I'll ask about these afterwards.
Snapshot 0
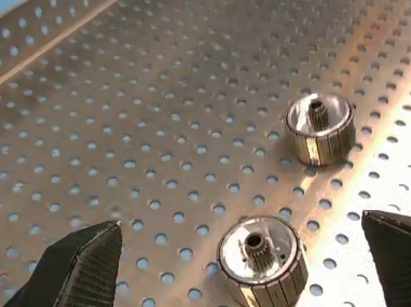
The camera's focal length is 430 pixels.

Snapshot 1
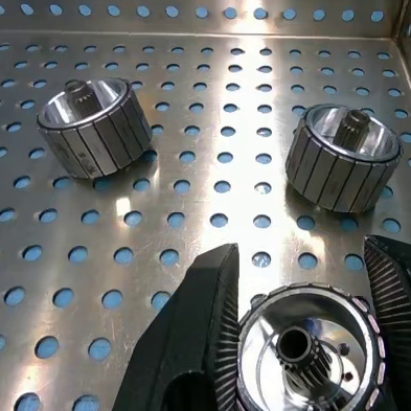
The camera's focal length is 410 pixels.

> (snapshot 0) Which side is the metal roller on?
right
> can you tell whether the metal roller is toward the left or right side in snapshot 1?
left
